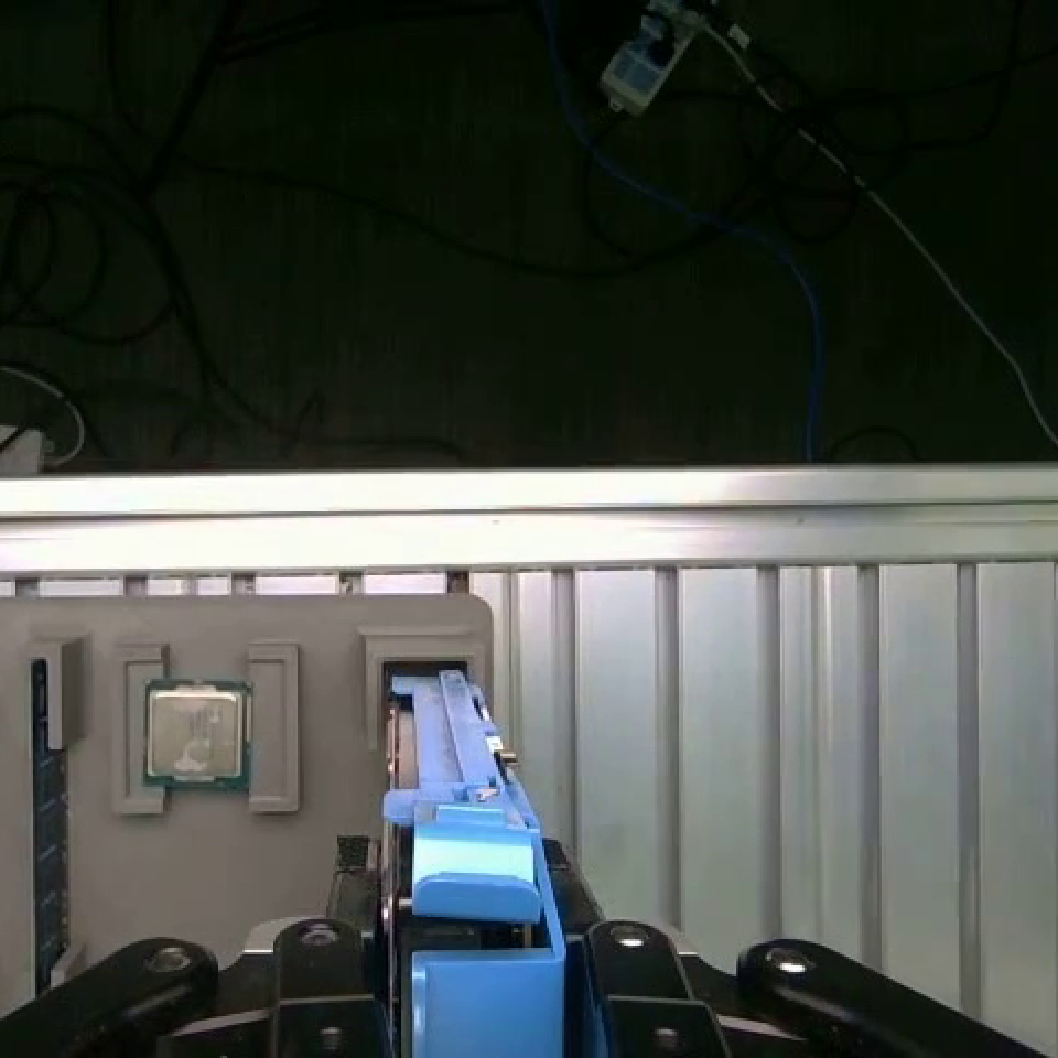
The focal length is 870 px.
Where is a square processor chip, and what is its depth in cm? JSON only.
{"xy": [197, 732], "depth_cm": 30.2}
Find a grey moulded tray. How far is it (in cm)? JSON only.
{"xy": [316, 640], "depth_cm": 31.4}
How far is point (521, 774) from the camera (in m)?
0.32
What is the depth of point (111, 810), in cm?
31.1
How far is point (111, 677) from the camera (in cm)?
30.5
